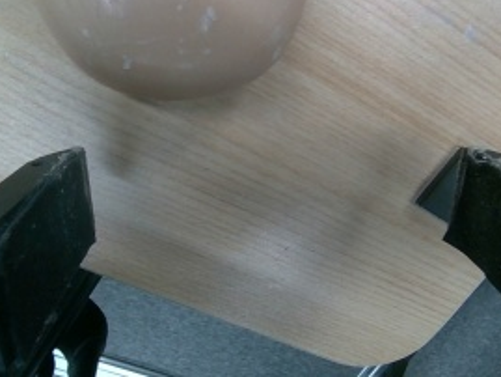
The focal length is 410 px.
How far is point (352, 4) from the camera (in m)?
0.098
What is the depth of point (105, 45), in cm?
7.5
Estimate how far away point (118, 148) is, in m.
0.108
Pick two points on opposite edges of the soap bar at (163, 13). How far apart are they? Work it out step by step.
True size ≈ 4.9 cm
Edges: (43, 13), (300, 13)
Size in pixels = 300 − 43 = 257 px
